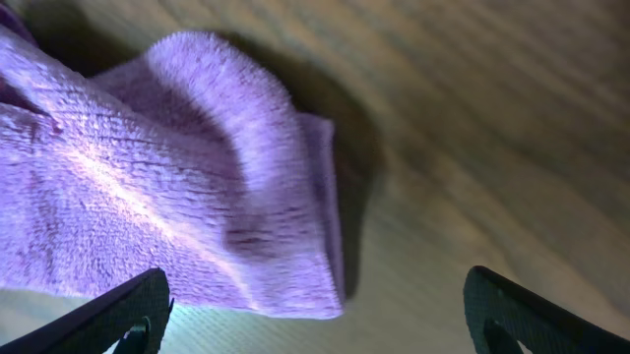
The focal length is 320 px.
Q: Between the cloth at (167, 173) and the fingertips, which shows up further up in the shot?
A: In the shot, the cloth at (167, 173) appears further up.
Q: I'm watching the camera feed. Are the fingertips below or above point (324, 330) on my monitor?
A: The fingertips appear above point (324, 330) in the camera image.
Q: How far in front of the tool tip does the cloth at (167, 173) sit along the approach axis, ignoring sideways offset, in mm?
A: 45 mm along the approach axis.
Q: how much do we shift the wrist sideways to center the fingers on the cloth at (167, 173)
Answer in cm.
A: From here, 5.8 cm left.
